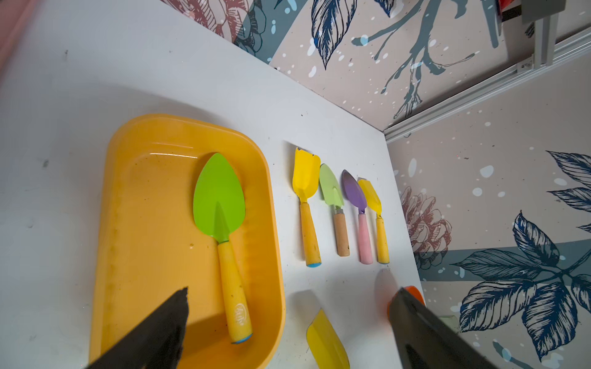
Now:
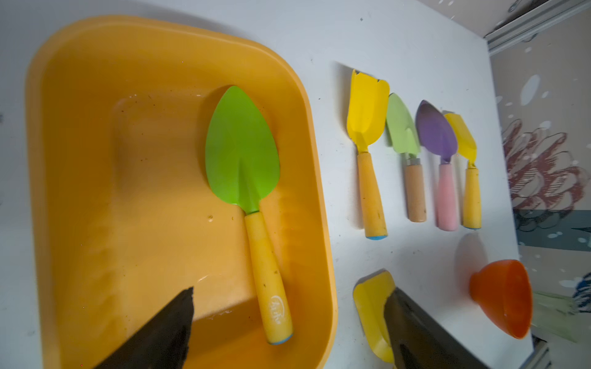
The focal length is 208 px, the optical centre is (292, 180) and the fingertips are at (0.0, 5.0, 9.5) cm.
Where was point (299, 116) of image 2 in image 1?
[261, 177]
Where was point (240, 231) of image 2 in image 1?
[213, 257]
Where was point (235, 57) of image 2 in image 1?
[223, 138]
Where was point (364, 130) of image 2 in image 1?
[304, 188]
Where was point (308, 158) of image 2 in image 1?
[267, 203]
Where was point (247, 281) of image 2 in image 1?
[216, 298]
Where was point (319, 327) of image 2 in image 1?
[271, 325]
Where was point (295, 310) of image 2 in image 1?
[253, 318]
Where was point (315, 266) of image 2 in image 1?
[270, 282]
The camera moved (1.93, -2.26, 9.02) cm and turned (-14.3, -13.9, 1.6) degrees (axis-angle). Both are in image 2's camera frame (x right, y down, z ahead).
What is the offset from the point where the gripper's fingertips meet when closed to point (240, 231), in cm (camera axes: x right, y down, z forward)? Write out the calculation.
Same point in image 1: (213, 257)
Lens distortion: small
With the camera's turn undone = (213, 257) rotated by (14.3, 13.9, -1.6) degrees = (271, 200)
Disparity in x = 271 − 240 = 31 px
Pixels from centre = 271 − 292 = -21 px
Depth = (focal length × move right − pixels from centre × move ahead) / disparity = (208 × 1.93 − (-21) × 9.02) / 31 = (401.44 − (-189.42)) / 31 = 590.86 / 31 = 19.1 cm
Right of the camera ≈ -4.8 cm
Down from the camera ≈ 4.4 cm
From the fingertips = (right, down, depth) − fingertips = (-4.8, 4.4, 19.1) − (0.0, 5.0, 9.5) = (-4.8, -0.6, 9.6) cm
Between the fingers? no
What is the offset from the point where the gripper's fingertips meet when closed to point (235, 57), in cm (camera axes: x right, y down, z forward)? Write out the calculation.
Same point in image 1: (223, 138)
Lens distortion: small
With the camera's turn undone = (223, 138) rotated by (14.3, 13.9, -1.6) degrees = (271, 85)
Disparity in x = 271 − 235 = 36 px
Pixels from centre = 271 − 292 = -21 px
Depth = (focal length × move right − pixels from centre × move ahead) / disparity = (208 × 1.93 − (-21) × 9.02) / 36 = (401.44 − (-189.42)) / 36 = 590.86 / 36 = 16.4 cm
Right of the camera ≈ -4.5 cm
Down from the camera ≈ -9.1 cm
From the fingertips = (right, down, depth) − fingertips = (-4.5, -9.1, 16.4) − (0.0, 5.0, 9.5) = (-4.5, -14.1, 6.9) cm
Between the fingers? no
